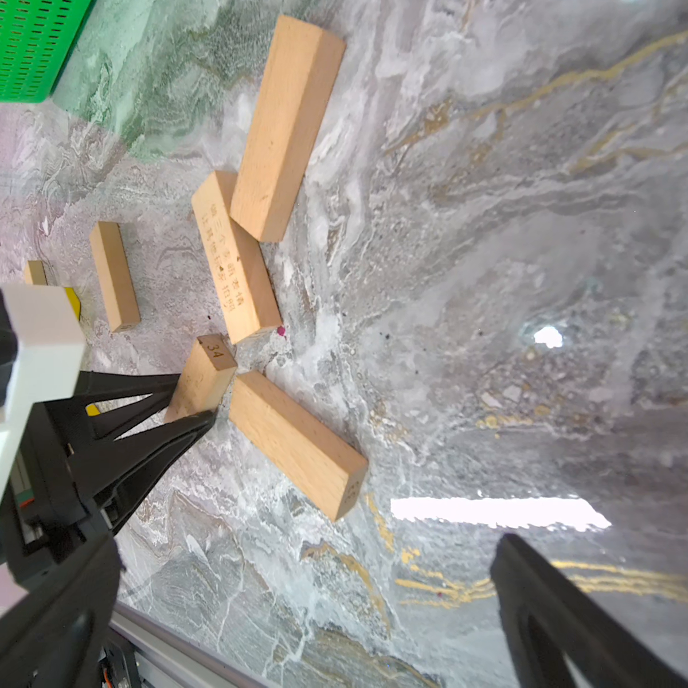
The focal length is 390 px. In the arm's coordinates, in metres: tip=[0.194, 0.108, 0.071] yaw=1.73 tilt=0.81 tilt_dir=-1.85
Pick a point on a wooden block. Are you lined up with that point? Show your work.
Wooden block: pixel (314, 457)
Where the gripper would land if lowered vertically: (425, 464)
Gap right in the image ≈ -0.043 m
Gap up in the image ≈ -0.006 m
Image right, in the arm's axes = (cos(yaw), sin(yaw)) = (cos(1.73), sin(1.73)) = (-0.159, 0.987)
Image up, in the arm's axes = (-sin(yaw), cos(yaw)) = (-0.987, -0.159)
Move = gap right × image right + gap up × image up = -0.043 × (-0.159, 0.987) + (-0.006) × (-0.987, -0.159) = (0.013, -0.041) m
New position = tip + move = (0.194, 0.108) + (0.013, -0.041) = (0.207, 0.067) m
Distance to move = √(0.013² + (-0.041)²) = 0.043 m
Lined up (within 0.02 m)? 0.043 ≥ 0.02, so no
